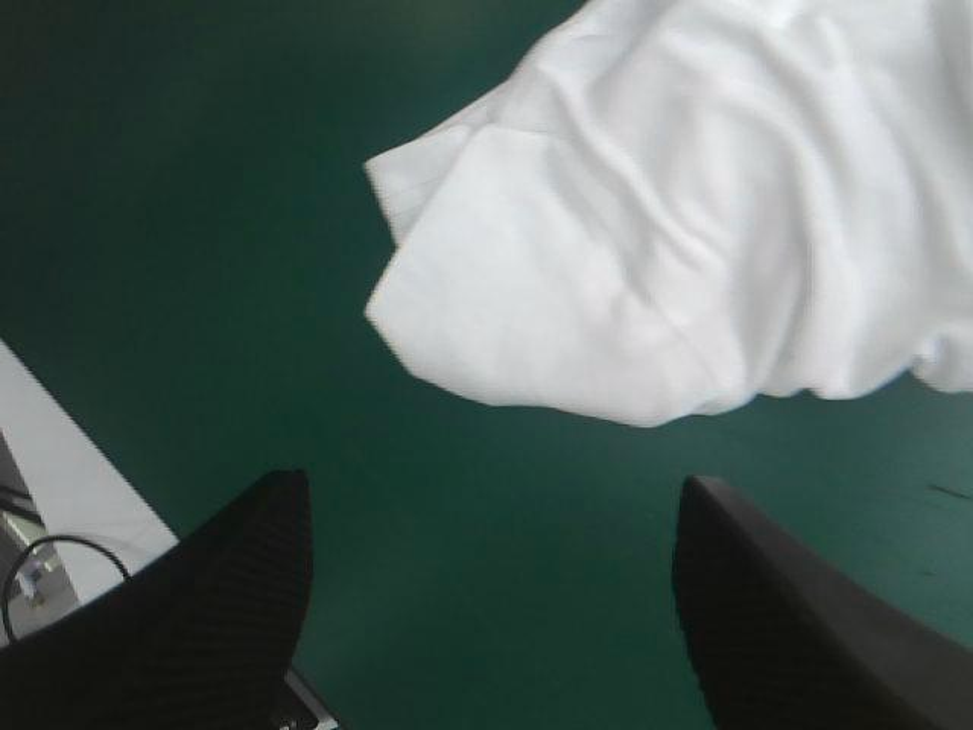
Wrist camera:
Prompt: sideways and vertical correction to aim the gripper at the T-shirt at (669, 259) in millimetres? No need to be exact.
Response: 53mm right; 14mm up.

Prompt: Distance from the jaw tips to the T-shirt along the approach axis in millimetres? No need to be exact.
Response: Approx. 112mm.

